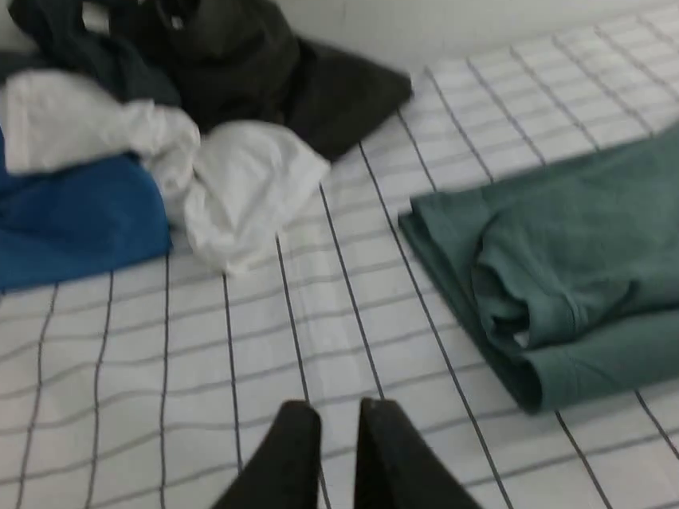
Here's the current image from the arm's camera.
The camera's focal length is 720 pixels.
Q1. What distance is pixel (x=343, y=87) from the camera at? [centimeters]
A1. Approximately 65.8 centimeters.

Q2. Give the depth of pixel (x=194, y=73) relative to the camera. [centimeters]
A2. Approximately 62.8 centimeters.

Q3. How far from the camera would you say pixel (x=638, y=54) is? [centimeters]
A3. Approximately 72.8 centimeters.

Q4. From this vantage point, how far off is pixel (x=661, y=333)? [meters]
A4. Approximately 0.408 meters.

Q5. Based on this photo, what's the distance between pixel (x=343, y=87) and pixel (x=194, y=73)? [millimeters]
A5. Approximately 133 millimeters.

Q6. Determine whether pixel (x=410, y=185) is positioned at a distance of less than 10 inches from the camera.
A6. No.

